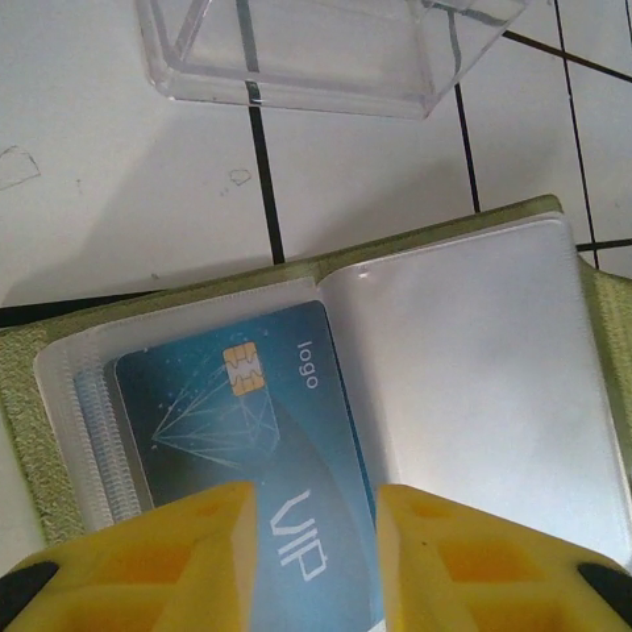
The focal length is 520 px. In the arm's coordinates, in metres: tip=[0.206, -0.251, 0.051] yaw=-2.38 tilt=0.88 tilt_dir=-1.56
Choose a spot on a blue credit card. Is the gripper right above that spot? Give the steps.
Blue credit card: pixel (237, 435)
Going straight down, the gripper lands at: (233, 486)
Error right in the image: about 0.000 m
Error up in the image: about 0.011 m
Image right, in the arm's axes = (cos(yaw), sin(yaw)) = (cos(-2.38), sin(-2.38)) = (-0.724, -0.690)
Image up, in the arm's axes = (-sin(yaw), cos(yaw)) = (0.690, -0.724)
Move = error right * image right + error up * image up = 0.000 * (-0.724, -0.690) + 0.011 * (0.690, -0.724) = (0.008, -0.008) m
Target = tip + move = (0.206, -0.251) + (0.008, -0.008) = (0.214, -0.259) m
Distance to move = sqrt(0.008^2 + (-0.008)^2) = 0.011 m
Lined up (within 0.02 m)? 0.011 < 0.02, so yes
